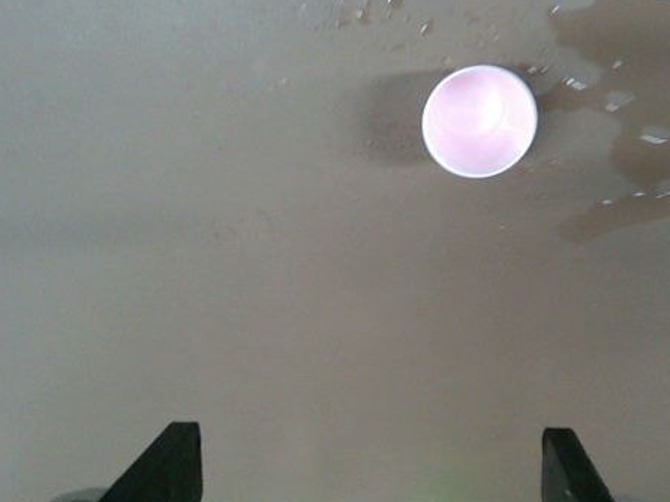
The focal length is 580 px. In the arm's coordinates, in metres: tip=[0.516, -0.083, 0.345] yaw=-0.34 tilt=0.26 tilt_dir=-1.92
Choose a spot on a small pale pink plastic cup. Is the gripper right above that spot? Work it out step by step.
Small pale pink plastic cup: at (478, 120)
Going straight down, the gripper lands at: (397, 170)
Offset right in the image ~ 0.065 m
Offset up in the image ~ 0.046 m
Image right, in the arm's axes = (cos(yaw), sin(yaw)) = (cos(-0.34), sin(-0.34)) = (0.943, -0.333)
Image up, in the arm's axes = (-sin(yaw), cos(yaw)) = (0.333, 0.943)
Move = offset right * image right + offset up * image up = 0.065 * (0.943, -0.333) + 0.046 * (0.333, 0.943) = (0.077, 0.022) m
Goal = tip + move = (0.516, -0.083) + (0.077, 0.022) = (0.593, -0.061) m
Distance to move = sqrt(0.077**2 + 0.022**2) = 0.080 m
Lined up (within 0.02 m)? 0.080 >= 0.02, so no
